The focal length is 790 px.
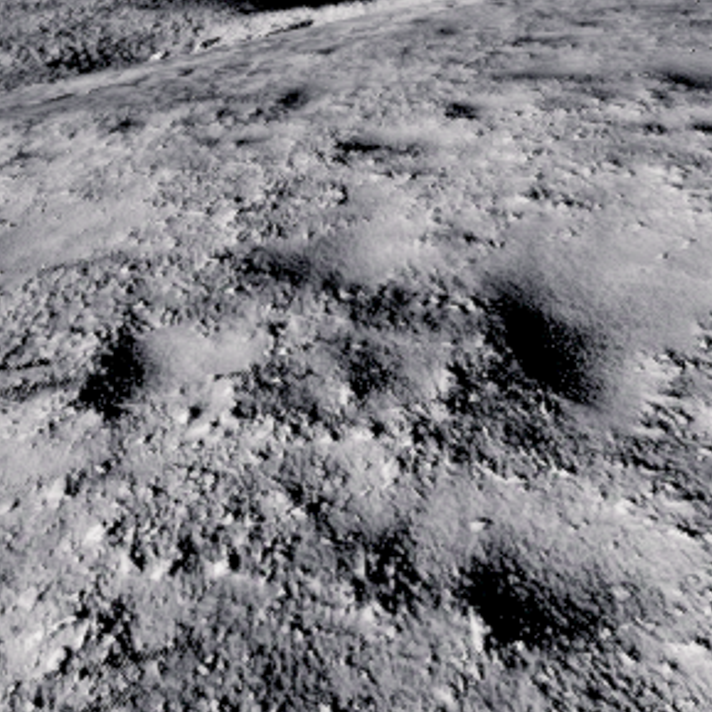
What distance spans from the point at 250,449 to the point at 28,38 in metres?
87.7

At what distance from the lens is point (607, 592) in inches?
87.8

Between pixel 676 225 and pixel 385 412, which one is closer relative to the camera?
pixel 385 412

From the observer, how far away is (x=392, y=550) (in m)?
2.56

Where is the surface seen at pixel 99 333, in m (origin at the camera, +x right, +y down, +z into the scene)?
(-1.32, -0.15, 4.36)

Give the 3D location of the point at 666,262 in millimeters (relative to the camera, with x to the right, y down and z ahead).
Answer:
(1526, -463, 3689)

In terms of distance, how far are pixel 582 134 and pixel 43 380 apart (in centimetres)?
388

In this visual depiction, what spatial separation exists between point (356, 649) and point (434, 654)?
0.72ft

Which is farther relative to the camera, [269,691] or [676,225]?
[676,225]

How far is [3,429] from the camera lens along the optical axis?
146 inches

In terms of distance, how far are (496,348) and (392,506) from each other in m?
0.98

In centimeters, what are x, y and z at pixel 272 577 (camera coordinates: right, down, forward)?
(-24, 66, 258)

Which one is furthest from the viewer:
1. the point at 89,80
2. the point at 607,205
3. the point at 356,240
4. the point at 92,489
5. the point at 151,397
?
the point at 89,80

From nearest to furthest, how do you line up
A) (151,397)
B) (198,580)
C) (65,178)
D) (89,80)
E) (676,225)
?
(198,580)
(151,397)
(676,225)
(65,178)
(89,80)

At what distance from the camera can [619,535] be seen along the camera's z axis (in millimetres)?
2381

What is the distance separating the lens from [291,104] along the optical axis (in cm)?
815

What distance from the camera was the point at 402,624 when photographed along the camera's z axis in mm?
2316

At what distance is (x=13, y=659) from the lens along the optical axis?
2.55 meters

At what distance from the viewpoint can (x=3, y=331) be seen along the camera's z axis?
4640 millimetres

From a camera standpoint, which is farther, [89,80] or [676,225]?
[89,80]

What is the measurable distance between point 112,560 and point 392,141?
4375 millimetres

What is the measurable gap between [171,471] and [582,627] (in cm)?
166

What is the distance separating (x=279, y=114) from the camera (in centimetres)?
788
